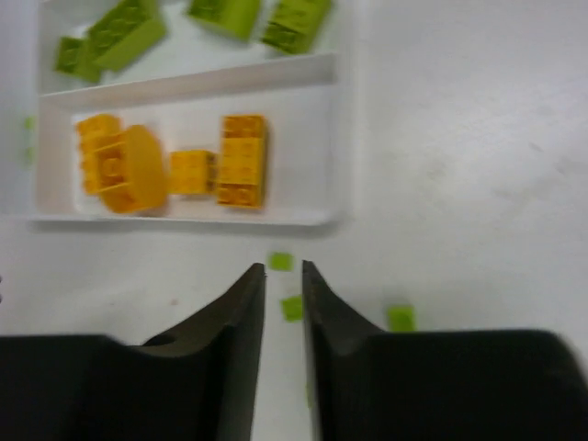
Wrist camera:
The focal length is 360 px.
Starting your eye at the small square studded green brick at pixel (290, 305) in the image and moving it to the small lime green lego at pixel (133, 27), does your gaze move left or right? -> left
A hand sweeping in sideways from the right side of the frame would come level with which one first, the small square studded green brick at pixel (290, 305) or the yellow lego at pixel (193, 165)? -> the small square studded green brick
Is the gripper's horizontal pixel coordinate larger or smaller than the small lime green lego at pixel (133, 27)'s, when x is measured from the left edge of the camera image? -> larger
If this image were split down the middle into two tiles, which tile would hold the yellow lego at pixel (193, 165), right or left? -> left
